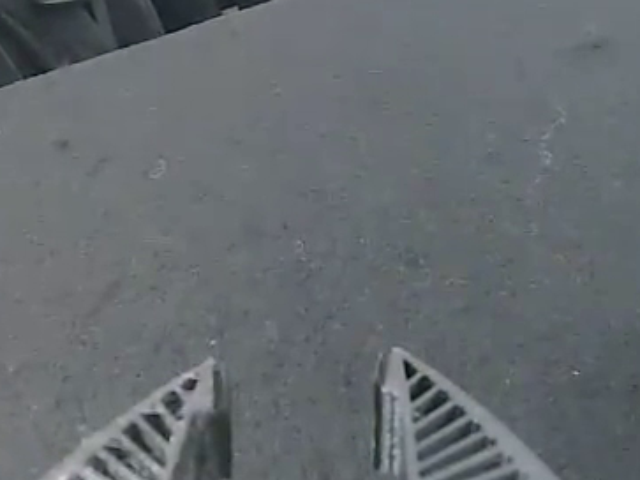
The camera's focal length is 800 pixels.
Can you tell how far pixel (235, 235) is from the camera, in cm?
31.1cm
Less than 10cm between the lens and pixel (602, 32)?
no
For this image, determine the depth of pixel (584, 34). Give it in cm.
33.9cm
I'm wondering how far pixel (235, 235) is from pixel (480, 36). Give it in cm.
14.0cm
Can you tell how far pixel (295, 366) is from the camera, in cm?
27.0cm
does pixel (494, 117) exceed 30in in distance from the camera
no
